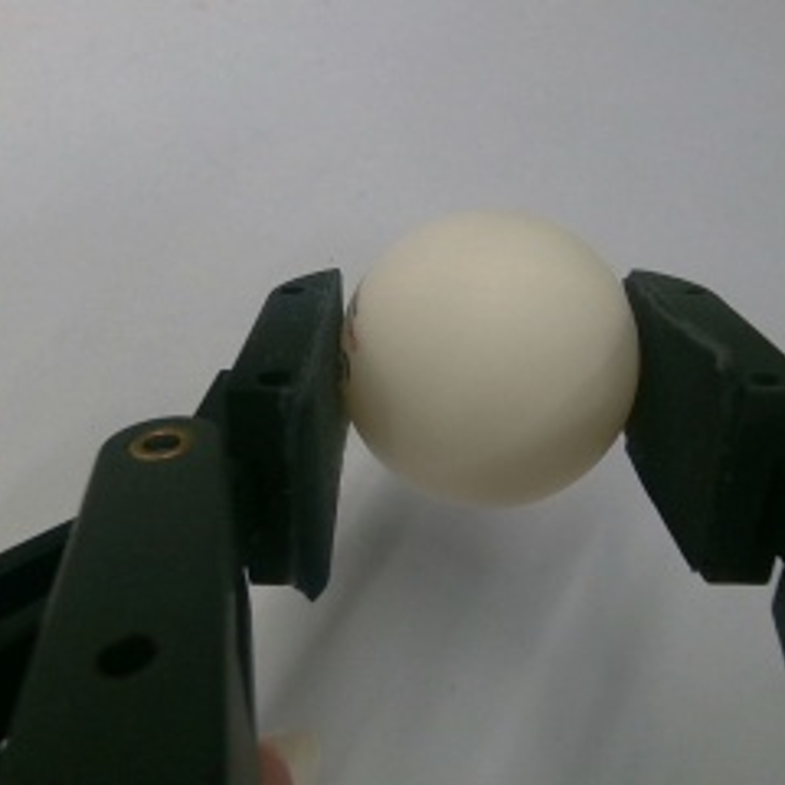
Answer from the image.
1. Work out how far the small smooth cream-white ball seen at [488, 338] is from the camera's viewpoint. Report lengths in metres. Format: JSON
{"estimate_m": 0.098}
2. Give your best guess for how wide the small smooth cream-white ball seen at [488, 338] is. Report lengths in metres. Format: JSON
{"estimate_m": 0.042}
